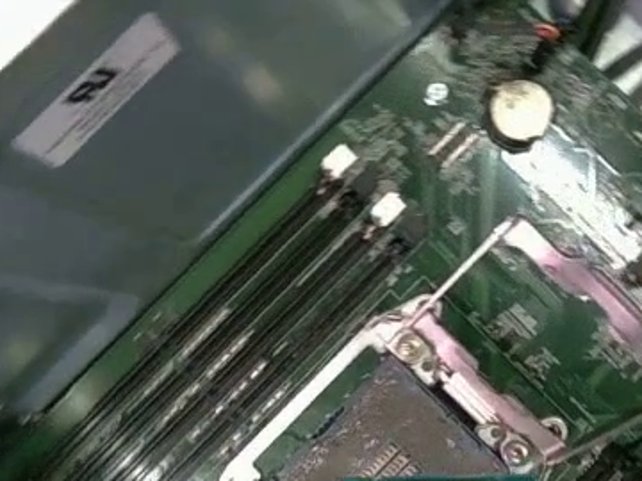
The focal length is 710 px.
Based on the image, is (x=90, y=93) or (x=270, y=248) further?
(x=270, y=248)

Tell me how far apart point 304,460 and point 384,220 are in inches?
3.09

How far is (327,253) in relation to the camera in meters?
0.23

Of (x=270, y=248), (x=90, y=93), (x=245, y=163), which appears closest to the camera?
(x=90, y=93)

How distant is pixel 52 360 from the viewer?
0.695 feet

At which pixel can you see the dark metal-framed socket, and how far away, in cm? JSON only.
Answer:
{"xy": [375, 453], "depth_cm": 21.6}

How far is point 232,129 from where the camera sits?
7.06 inches

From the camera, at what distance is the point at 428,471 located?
21.4cm

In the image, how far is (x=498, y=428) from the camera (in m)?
0.21

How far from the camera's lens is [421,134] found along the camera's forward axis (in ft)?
0.76

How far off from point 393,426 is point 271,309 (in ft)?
0.17

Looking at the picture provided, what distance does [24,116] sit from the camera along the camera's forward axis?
4.42 inches

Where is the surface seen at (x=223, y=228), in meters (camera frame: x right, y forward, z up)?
(-0.030, 0.231, 0.003)

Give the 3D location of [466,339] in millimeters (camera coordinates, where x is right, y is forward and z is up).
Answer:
(46, 221, -32)

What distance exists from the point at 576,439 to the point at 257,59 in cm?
14.9

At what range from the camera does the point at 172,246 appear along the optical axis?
8.31 inches

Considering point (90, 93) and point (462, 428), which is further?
point (462, 428)

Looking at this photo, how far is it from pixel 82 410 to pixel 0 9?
0.17 meters
